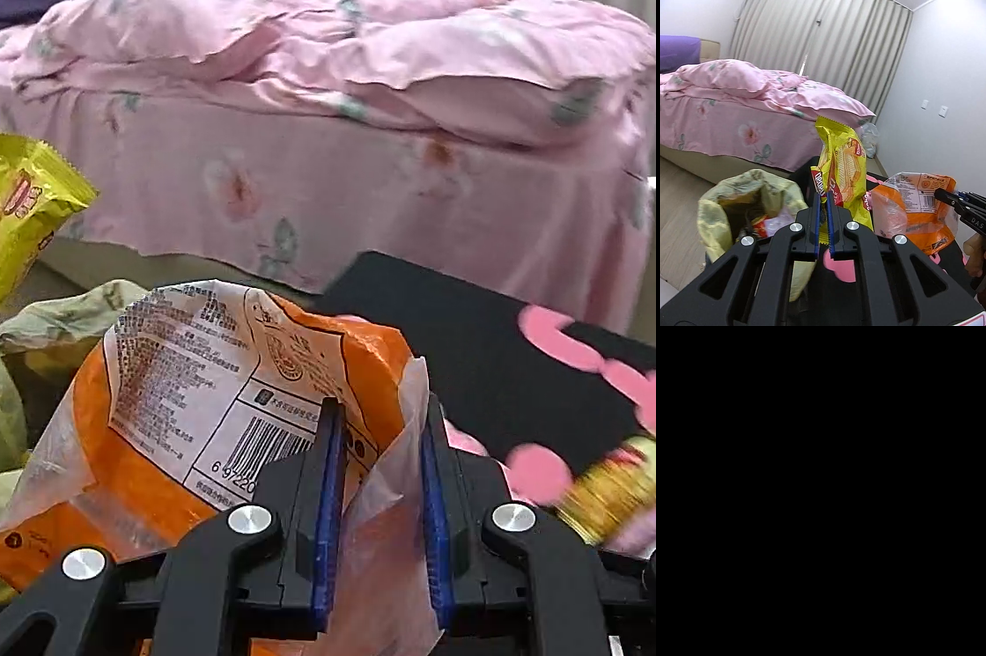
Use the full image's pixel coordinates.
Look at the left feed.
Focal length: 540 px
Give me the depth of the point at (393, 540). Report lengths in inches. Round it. 4 inches
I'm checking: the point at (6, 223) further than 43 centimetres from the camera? no
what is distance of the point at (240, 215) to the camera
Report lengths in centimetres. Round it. 77 centimetres
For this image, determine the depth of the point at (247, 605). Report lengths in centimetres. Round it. 7 centimetres
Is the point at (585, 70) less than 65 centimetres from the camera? yes
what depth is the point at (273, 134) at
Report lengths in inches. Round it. 26 inches
